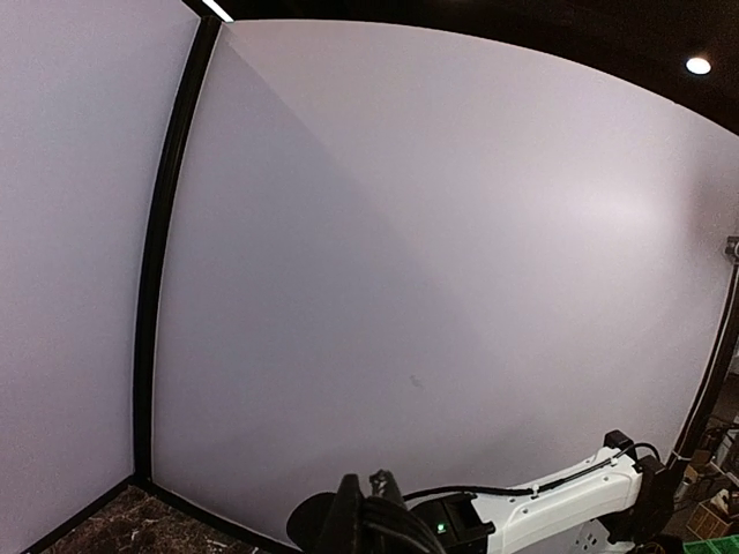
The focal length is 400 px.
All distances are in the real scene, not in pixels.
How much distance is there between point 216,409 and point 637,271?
0.759 meters

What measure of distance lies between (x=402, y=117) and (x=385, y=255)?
0.212 meters

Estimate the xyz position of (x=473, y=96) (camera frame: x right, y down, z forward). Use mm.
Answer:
(171, -272, 534)

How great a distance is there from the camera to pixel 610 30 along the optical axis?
1.752m

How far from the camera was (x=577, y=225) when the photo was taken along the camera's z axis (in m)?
0.520

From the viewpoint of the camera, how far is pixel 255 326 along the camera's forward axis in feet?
2.111

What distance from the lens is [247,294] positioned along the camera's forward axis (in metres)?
0.641

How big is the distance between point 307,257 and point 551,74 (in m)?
0.480

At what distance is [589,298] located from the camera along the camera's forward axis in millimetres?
527

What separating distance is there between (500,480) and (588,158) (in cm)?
53.4

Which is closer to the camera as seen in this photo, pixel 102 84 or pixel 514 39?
pixel 102 84

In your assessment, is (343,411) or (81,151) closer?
(81,151)

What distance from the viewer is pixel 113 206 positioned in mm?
550

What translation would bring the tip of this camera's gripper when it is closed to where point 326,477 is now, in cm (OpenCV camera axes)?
(-6.2, 29.9, 55.2)

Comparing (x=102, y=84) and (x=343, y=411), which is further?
(x=343, y=411)

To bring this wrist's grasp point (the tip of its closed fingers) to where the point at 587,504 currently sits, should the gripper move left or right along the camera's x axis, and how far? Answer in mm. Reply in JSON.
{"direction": "right", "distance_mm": 217}

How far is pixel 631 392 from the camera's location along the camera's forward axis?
52.1 cm

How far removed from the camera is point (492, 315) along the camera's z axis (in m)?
0.561

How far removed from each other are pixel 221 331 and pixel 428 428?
0.387 metres

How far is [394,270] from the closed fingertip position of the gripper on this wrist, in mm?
500

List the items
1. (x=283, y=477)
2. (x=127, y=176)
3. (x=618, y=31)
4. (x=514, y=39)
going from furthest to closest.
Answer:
(x=514, y=39) → (x=618, y=31) → (x=283, y=477) → (x=127, y=176)

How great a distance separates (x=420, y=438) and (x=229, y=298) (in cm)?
39.4

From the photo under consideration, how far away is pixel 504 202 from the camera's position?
1.778 ft

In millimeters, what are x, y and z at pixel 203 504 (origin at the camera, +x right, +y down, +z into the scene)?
(-338, 490, 717)

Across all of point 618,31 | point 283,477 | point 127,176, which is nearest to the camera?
point 127,176

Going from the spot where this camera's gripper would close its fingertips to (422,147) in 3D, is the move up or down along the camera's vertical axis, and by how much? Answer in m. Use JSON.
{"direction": "up", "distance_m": 0.248}

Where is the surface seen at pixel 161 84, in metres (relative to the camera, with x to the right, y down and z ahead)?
(-0.343, -0.335, 0.570)
